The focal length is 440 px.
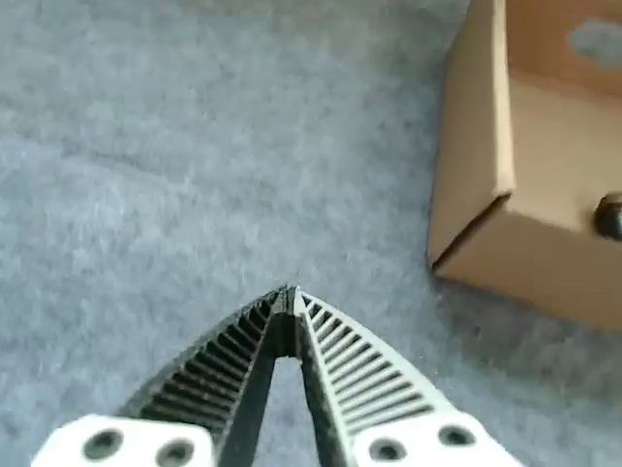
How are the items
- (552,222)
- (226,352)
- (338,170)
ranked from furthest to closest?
(338,170) → (552,222) → (226,352)

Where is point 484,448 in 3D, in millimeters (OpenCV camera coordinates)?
(29, 35, 71)

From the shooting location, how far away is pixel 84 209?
174 mm

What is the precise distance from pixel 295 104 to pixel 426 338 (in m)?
0.13

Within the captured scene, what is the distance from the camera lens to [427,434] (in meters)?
0.07

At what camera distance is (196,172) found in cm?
19.2

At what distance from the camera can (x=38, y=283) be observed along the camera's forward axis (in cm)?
15.9

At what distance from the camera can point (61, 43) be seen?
206 millimetres

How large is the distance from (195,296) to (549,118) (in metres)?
0.23

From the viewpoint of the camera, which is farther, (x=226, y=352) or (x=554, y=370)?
(x=554, y=370)

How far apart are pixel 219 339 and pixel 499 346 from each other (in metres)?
0.13

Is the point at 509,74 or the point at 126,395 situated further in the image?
the point at 509,74

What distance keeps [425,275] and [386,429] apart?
128 millimetres

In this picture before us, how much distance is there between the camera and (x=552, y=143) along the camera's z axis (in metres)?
0.25

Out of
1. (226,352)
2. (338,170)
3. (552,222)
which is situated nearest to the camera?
(226,352)

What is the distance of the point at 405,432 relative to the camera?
0.241ft

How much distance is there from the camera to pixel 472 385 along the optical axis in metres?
0.18

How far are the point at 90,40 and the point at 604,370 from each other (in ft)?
0.92

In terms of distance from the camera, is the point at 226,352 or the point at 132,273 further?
the point at 132,273

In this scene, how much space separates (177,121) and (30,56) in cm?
7.2

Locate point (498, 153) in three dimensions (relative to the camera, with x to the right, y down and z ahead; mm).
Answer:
(68, -26, 155)

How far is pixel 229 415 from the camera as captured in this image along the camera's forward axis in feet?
0.27

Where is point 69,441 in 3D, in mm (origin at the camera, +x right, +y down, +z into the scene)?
(-37, 34, 70)
